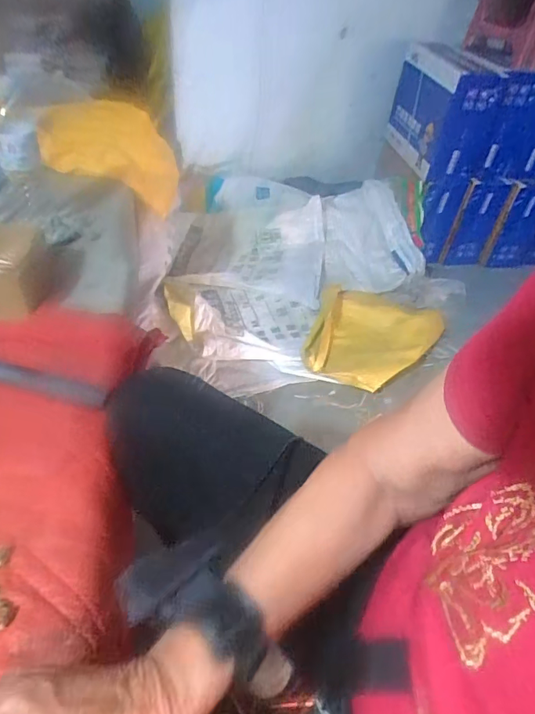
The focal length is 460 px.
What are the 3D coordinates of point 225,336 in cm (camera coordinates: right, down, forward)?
(-11.1, -5.3, 121.8)

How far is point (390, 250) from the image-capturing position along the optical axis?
5.079ft

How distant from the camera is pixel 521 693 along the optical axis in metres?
0.212

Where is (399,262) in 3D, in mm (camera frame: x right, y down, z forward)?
(426, -306, 1489)

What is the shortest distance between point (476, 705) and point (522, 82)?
5.346 feet

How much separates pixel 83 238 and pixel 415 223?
1.146 m

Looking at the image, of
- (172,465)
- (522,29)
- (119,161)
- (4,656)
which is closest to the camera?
(4,656)

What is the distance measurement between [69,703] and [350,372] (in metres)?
1.000

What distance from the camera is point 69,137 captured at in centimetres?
105.1

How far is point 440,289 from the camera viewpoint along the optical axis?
4.838 feet

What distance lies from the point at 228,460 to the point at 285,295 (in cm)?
95.2

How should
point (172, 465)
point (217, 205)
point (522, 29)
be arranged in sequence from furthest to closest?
1. point (217, 205)
2. point (522, 29)
3. point (172, 465)

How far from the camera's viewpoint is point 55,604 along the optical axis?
34.5 centimetres

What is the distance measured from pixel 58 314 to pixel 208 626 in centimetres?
42.2

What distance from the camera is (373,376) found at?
116.7 cm

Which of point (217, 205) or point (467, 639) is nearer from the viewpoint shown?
point (467, 639)

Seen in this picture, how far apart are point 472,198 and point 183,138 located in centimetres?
99.6

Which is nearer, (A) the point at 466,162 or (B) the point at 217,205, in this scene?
(A) the point at 466,162

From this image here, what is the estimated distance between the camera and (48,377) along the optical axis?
473mm

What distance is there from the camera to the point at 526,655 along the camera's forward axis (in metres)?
0.212

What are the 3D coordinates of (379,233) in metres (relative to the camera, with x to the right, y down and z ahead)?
(0.372, -0.411, 1.530)

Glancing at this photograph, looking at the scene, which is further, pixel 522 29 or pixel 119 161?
pixel 522 29

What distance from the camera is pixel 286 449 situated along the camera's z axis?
1.544 ft
